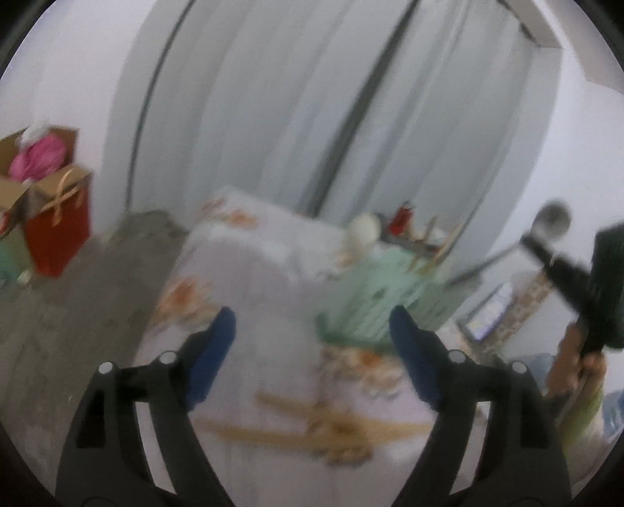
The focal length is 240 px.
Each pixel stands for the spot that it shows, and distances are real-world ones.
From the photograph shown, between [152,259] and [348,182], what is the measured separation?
956mm

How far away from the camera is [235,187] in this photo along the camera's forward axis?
3.586 ft

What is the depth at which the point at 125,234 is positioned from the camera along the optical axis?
0.90m

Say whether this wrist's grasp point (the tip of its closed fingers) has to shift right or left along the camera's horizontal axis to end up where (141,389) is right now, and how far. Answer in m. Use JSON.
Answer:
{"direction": "left", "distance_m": 0.057}

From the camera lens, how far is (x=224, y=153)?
100.4 centimetres

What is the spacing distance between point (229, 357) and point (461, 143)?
5.244 ft

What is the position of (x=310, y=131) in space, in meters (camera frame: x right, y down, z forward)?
(-0.017, -0.537, 1.011)

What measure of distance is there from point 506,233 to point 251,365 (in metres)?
1.59

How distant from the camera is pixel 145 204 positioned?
104.3 centimetres

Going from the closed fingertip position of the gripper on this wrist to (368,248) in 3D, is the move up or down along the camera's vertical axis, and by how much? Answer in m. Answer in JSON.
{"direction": "up", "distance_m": 0.035}

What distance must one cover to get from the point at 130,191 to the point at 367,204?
1264 mm

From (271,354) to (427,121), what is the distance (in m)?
1.38

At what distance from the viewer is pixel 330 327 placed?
303mm

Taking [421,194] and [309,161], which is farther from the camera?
[421,194]

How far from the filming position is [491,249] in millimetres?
1204

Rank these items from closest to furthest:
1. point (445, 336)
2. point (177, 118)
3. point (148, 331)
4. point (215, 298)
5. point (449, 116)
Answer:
point (148, 331) → point (215, 298) → point (445, 336) → point (177, 118) → point (449, 116)

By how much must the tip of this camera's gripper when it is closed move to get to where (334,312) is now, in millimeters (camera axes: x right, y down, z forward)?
(27, 50, 177)

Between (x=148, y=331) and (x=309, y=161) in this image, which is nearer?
(x=148, y=331)

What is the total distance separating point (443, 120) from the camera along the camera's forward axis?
43.53 inches

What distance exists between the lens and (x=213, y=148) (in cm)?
98.2

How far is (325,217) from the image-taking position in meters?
1.16

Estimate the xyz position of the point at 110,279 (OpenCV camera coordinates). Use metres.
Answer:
(-0.788, 0.122, 0.673)

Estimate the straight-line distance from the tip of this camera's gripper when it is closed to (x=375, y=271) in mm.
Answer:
145

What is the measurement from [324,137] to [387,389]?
3.419 feet

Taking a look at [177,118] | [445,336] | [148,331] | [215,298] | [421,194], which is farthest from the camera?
[421,194]

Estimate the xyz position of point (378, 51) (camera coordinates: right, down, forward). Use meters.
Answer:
(0.303, -0.930, 0.819)
